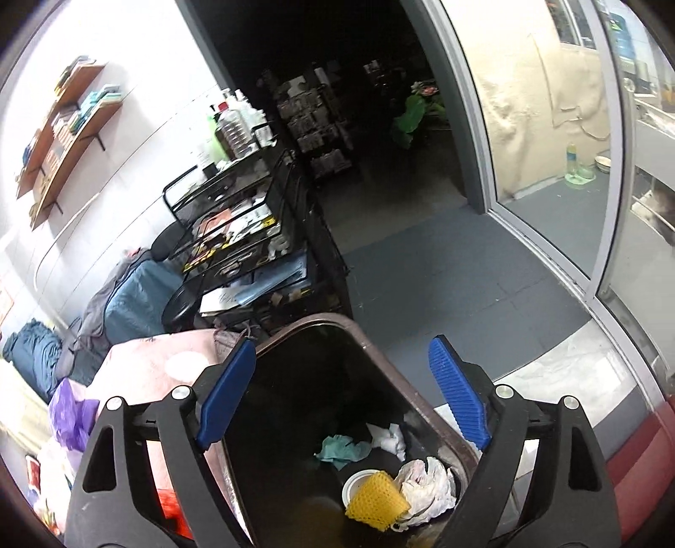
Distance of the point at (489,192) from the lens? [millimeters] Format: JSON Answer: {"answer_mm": 1233}
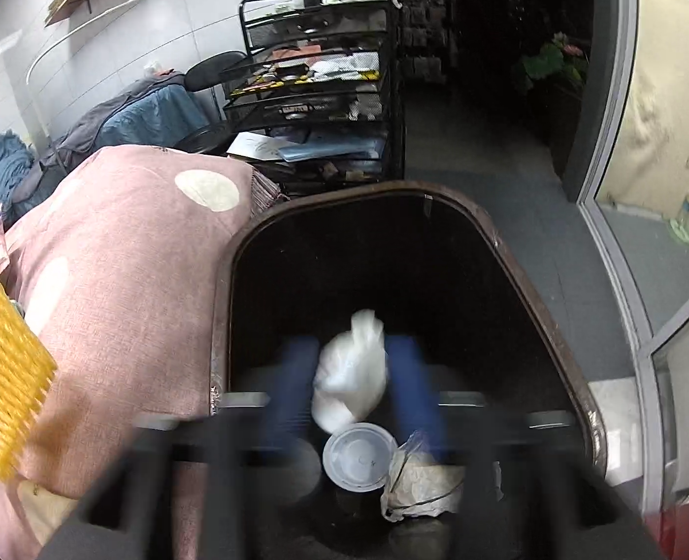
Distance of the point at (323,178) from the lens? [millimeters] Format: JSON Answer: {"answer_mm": 621}
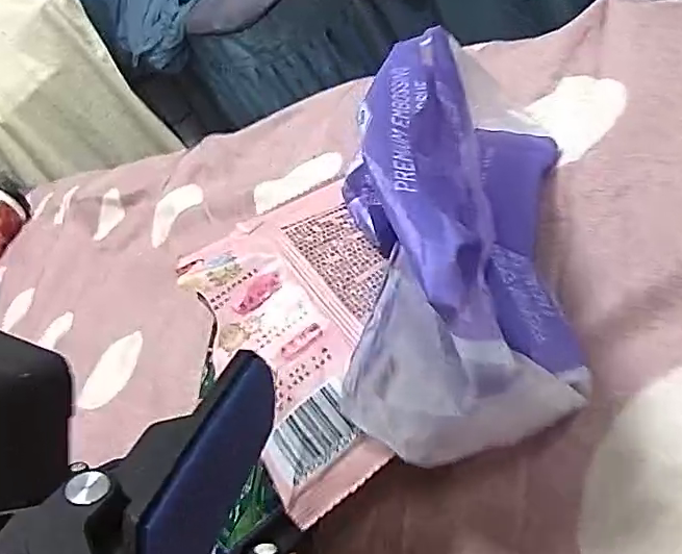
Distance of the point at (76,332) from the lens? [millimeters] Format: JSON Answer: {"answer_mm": 551}
